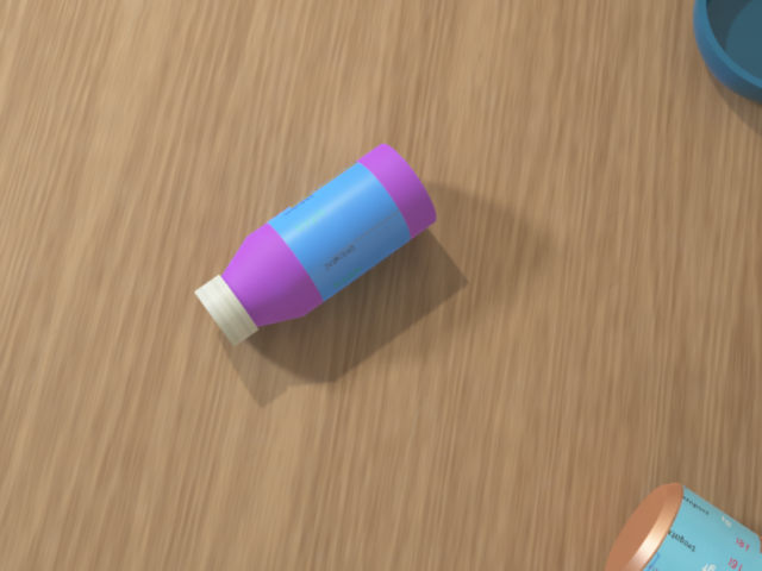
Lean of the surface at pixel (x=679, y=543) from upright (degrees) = 87
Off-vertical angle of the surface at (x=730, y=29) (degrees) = 90
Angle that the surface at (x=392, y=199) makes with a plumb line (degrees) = 69
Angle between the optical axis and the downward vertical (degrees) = 15
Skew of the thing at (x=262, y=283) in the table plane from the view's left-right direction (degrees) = 37
